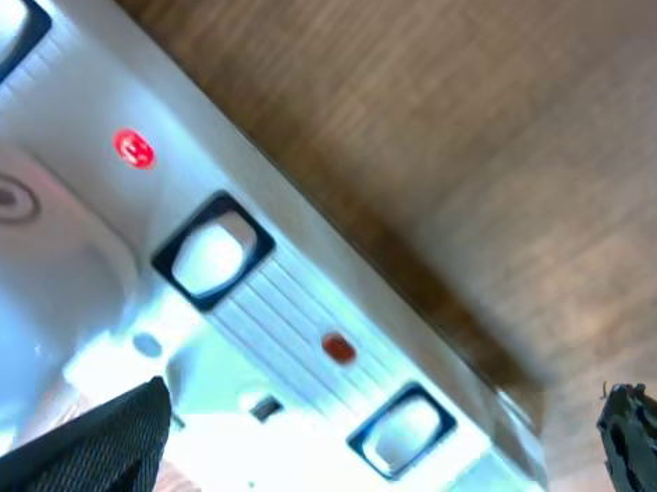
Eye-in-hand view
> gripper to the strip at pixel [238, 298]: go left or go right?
Left.
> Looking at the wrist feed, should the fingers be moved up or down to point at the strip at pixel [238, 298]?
Up.
